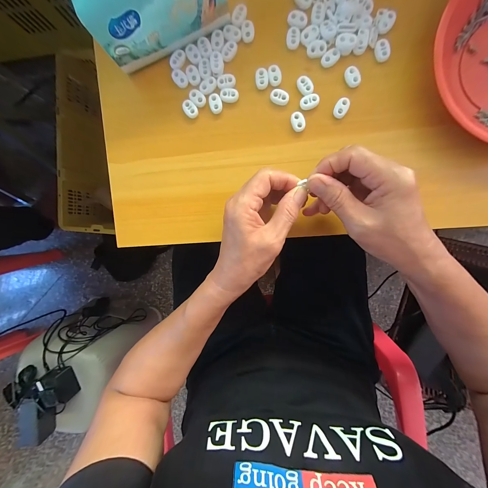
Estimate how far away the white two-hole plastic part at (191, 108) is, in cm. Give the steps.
Opposite edges: (184, 101), (196, 117)
Physical size ~ 2.5 cm
Size in the image = sqrt((196 - 184)**2 + (117 - 101)**2) = 20 px
Focal length ~ 210 px
Distance = focal length * physical size / size in the image = 210 * 2.5 / 20 = 26.2 cm
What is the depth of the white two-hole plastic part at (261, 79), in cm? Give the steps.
Opposite edges: (261, 67), (262, 90)
Physical size ~ 2.7 cm
Size in the image = sqrt((262 - 261)**2 + (90 - 67)**2) = 23 px
Distance = focal length * physical size / size in the image = 210 * 2.7 / 23 = 24.7 cm
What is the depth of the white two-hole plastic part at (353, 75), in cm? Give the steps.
Opposite edges: (352, 65), (352, 88)
Physical size ~ 2.6 cm
Size in the image = 88 - 65 = 23 px
Distance = focal length * physical size / size in the image = 210 * 2.6 / 23 = 23.7 cm
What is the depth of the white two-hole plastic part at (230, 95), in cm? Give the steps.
Opposite edges: (219, 95), (239, 95)
Physical size ~ 2.3 cm
Size in the image = 239 - 219 = 20 px
Distance = focal length * physical size / size in the image = 210 * 2.3 / 20 = 24.1 cm
